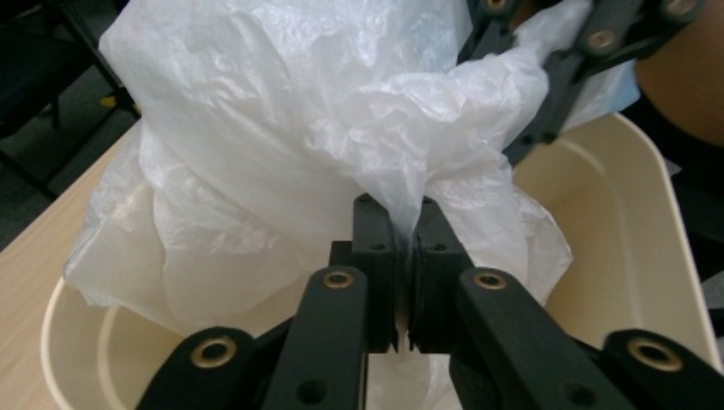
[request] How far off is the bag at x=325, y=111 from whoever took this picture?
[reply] Maybe 0.096 metres.
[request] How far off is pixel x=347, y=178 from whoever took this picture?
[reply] Maybe 0.100 metres.
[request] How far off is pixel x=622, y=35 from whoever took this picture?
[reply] Maybe 0.121 metres.
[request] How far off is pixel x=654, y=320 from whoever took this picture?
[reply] Maybe 0.103 metres.
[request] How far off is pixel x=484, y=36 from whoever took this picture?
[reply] Maybe 0.141 metres.
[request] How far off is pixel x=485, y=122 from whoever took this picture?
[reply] Maybe 0.099 metres.
